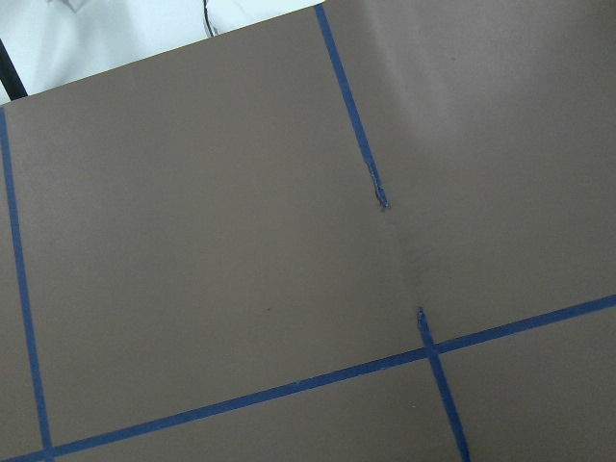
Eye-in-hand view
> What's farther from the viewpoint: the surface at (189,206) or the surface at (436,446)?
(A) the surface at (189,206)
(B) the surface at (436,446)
A
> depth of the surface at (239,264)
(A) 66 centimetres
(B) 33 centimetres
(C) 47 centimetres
C
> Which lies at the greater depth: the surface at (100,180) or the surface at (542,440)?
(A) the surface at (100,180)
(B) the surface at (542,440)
A
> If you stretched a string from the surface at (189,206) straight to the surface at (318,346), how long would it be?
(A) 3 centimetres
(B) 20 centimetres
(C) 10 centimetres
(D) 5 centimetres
B
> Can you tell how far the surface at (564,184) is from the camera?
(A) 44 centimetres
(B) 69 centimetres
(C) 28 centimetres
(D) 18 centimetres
A
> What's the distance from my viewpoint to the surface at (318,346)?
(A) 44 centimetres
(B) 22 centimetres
A
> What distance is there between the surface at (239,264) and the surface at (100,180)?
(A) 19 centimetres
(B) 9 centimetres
A
